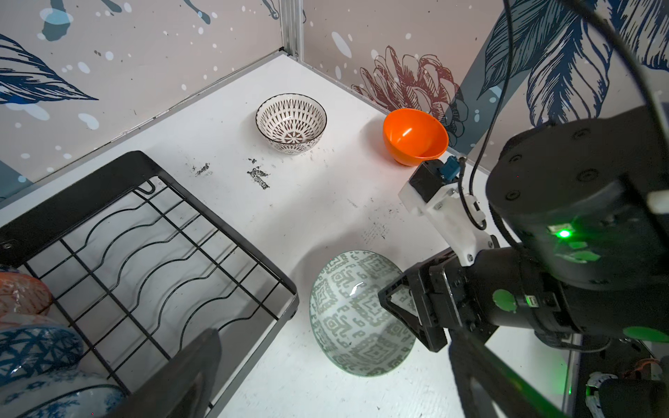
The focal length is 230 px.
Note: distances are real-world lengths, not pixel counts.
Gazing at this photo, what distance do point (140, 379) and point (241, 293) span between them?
0.12m

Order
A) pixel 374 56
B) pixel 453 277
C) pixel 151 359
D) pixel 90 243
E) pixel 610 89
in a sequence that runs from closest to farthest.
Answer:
pixel 453 277, pixel 151 359, pixel 90 243, pixel 610 89, pixel 374 56

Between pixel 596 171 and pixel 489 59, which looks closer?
pixel 596 171

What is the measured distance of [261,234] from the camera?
0.34 m

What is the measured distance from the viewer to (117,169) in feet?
1.00

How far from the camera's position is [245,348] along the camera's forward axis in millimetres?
269

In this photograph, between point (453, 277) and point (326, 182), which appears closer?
point (453, 277)

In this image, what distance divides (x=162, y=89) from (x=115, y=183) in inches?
9.15

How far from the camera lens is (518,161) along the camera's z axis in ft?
0.43

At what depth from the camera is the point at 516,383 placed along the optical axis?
0.06 meters

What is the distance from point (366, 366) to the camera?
24.1 centimetres

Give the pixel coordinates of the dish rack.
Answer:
[216, 220]

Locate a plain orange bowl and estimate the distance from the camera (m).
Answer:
(415, 138), 0.436 m

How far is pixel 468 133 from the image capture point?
19.61 inches

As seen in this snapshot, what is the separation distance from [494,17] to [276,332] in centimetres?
51.4

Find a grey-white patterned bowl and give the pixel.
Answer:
[354, 314]

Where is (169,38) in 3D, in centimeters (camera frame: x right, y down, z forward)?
(-29.3, -27.8, 42.2)

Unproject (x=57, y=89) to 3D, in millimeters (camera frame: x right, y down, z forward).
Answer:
(-405, -157, 344)

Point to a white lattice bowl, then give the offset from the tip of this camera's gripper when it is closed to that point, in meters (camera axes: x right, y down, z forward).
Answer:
[291, 122], offset (-0.076, -0.191, 0.340)

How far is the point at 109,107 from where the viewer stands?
0.40m
